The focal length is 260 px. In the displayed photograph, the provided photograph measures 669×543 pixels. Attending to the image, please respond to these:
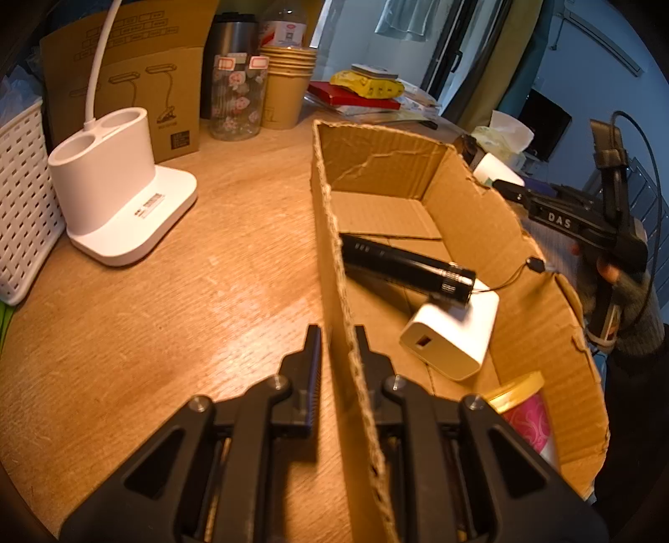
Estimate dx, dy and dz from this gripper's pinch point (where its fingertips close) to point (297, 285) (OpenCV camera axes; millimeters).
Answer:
(-21, -25, 22)

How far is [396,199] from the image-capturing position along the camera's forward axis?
0.748 ft

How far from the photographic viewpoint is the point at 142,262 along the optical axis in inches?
5.22

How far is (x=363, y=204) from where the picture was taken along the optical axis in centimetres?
21.2

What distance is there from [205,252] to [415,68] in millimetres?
2223

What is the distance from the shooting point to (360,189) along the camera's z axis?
220mm

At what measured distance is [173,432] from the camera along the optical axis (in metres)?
0.05

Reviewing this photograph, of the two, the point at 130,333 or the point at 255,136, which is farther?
the point at 255,136

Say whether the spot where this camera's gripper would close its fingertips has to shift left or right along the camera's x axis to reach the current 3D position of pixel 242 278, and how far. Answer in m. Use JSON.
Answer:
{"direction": "left", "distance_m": 0.053}

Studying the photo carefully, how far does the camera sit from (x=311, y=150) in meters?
0.27

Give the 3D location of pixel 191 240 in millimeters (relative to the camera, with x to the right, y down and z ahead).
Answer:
(-95, -19, 154)

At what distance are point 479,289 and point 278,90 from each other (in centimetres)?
29.7

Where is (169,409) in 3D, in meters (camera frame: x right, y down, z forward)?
(-0.076, 0.066, 0.089)

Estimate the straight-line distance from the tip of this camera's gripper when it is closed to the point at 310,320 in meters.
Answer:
0.02

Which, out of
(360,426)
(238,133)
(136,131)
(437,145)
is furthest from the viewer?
(238,133)

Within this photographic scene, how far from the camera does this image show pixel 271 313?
13.7 cm

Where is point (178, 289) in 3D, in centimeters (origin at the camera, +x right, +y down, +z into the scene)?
(-9.0, 1.1, 13.0)

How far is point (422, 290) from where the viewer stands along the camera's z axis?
12.4 cm

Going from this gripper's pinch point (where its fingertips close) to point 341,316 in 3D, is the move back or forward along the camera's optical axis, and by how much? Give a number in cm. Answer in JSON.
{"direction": "back", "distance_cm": 4.2}

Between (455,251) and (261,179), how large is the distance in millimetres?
177

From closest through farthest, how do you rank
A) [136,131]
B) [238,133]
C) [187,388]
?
[187,388], [136,131], [238,133]

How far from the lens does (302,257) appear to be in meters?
0.17

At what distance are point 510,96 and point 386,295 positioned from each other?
3.967ft

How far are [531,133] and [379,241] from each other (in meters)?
0.52

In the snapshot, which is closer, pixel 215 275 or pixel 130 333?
pixel 130 333

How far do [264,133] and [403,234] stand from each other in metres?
0.22
